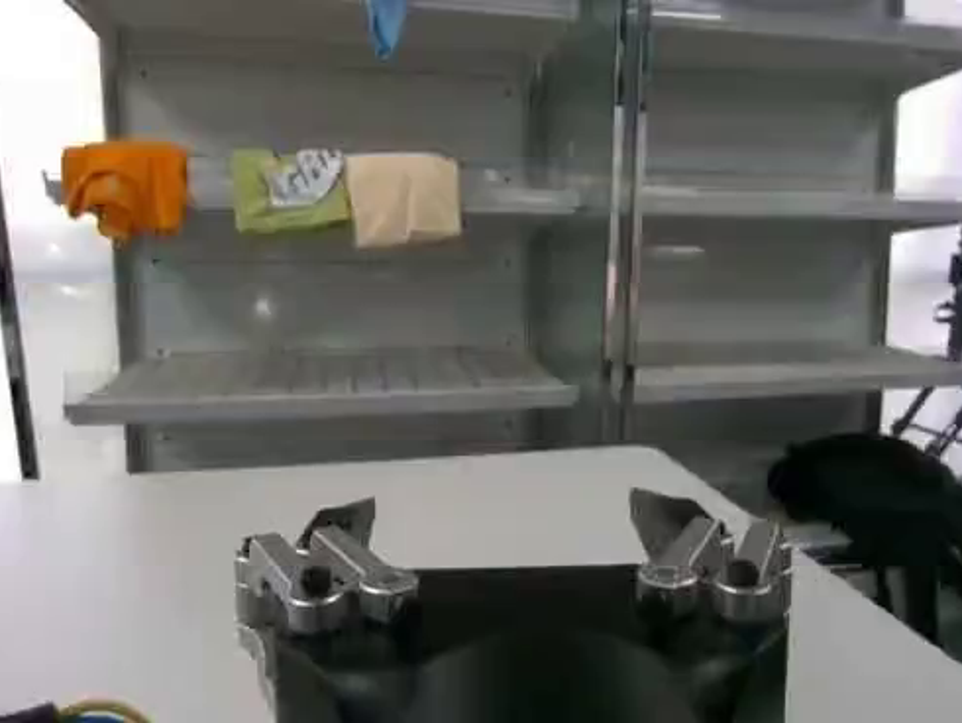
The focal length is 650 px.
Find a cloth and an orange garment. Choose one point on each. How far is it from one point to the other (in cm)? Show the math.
Cloth: at (403, 183), depth ≈ 113.0 cm
Orange garment: at (124, 177), depth ≈ 103.5 cm
Offset across the image ≈ 43.6 cm
Depth offset = 113.0 - 103.5 = 9.5 cm
Distance = √(offset across the image² + depth offset²) = √(43.6² + 9.5²) = 44.6 cm
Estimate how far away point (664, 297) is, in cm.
166.2
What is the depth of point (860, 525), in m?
1.272
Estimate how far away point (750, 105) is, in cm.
163.0
